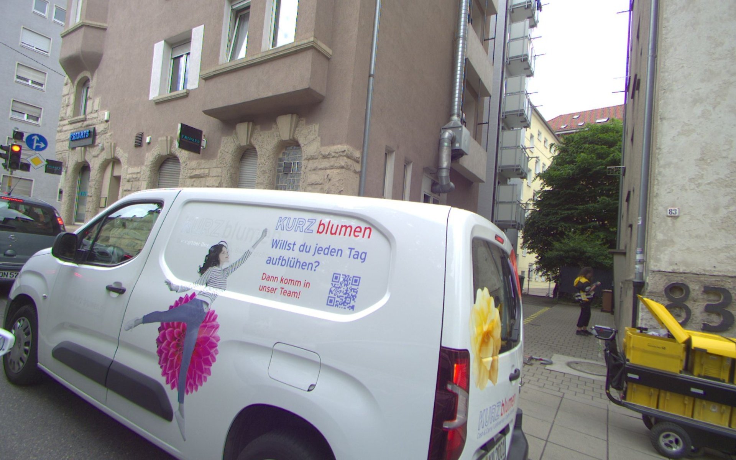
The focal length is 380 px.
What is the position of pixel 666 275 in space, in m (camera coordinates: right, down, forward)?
(3.74, 0.43, 4.77)

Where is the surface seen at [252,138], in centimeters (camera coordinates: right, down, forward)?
(-285, -237, 921)

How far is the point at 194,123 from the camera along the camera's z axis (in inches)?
415

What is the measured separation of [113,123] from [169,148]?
3902 mm

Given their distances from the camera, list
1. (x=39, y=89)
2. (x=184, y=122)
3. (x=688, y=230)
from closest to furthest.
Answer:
(x=688, y=230) < (x=184, y=122) < (x=39, y=89)

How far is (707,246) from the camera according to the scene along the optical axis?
15.1 feet

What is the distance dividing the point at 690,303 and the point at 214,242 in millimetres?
5391

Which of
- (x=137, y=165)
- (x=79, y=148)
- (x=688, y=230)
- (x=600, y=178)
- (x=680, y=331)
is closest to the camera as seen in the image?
(x=680, y=331)

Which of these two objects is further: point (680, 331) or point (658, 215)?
point (658, 215)

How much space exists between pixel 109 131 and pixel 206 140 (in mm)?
5678

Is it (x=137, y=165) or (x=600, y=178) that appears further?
(x=600, y=178)

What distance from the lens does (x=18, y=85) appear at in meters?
28.0

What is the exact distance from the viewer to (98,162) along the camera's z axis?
44.2 ft

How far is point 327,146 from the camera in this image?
7.91 meters

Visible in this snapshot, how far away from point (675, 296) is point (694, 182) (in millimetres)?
1389

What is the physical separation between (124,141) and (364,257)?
13866 millimetres

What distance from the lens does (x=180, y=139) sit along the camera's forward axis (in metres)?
9.75

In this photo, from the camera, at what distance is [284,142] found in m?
8.73

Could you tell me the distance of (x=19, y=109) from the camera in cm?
2815

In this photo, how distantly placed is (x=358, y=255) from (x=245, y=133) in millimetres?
8568

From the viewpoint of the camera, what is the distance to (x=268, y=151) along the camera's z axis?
8.87 meters

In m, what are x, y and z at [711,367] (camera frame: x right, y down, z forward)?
(3.28, 1.17, 3.63)

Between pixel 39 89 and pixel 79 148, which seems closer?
pixel 79 148
